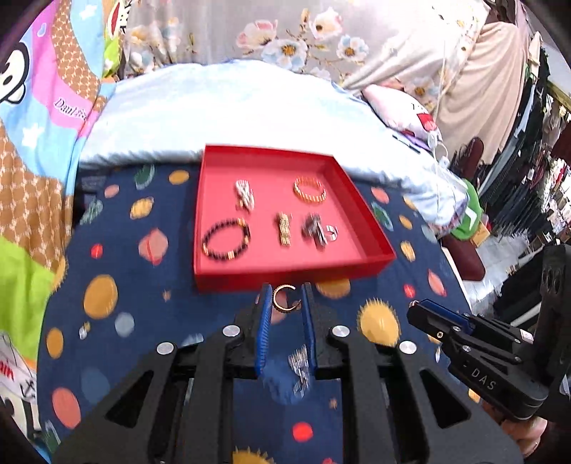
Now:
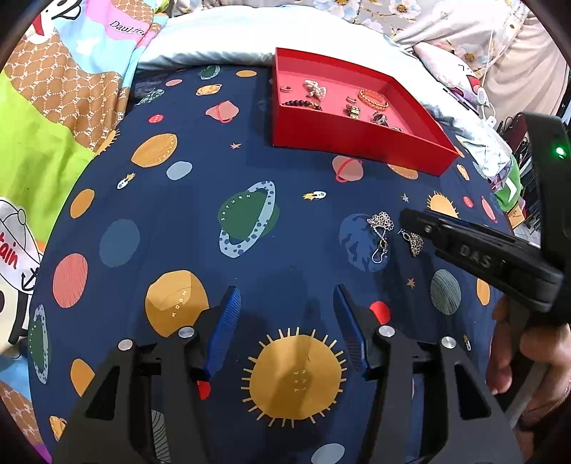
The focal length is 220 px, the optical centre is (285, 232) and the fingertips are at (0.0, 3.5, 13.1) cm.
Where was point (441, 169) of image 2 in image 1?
[377, 269]
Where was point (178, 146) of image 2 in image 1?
[119, 295]
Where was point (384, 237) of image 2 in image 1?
[304, 374]
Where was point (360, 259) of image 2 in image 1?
[283, 396]
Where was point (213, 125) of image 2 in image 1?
[145, 268]
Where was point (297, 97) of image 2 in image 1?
[225, 212]
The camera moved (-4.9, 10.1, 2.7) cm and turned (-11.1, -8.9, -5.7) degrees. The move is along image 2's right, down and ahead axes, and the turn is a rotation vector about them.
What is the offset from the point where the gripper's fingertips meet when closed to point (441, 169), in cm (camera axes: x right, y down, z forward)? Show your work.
In image 1: (377, 269)
Lens distortion: too large to triangulate
Depth by eye: about 23.6 cm
Right of the camera: about 21.2 cm
Down from the camera: about -8.6 cm
From the fingertips = (right, down, depth) - fingertips = (21.2, -8.6, 23.6) - (0.0, 3.5, 13.1) = (21.2, -12.1, 10.5) cm
Between the fingers? no
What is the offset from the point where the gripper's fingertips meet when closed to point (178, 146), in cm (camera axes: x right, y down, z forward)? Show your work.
In image 1: (119, 295)
Lens distortion: too large to triangulate
Depth by eye: about 19.4 cm
Right of the camera: about -11.0 cm
Down from the camera: about -8.8 cm
From the fingertips = (right, down, depth) - fingertips = (-11.0, -8.8, 19.4) - (0.0, 3.5, 13.1) = (-11.0, -12.3, 6.3) cm
Between the fingers? no
